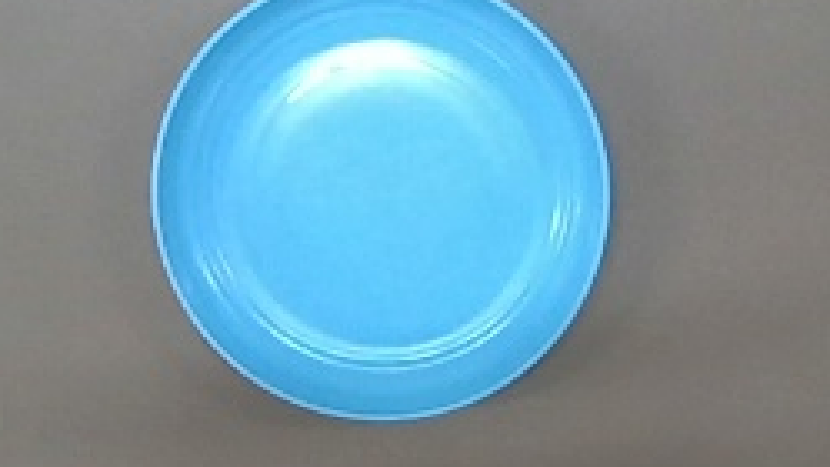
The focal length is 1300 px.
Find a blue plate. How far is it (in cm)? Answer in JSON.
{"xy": [385, 161], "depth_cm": 57.2}
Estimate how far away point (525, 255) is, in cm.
57.7
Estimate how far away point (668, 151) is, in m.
0.58
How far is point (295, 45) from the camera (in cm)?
55.8
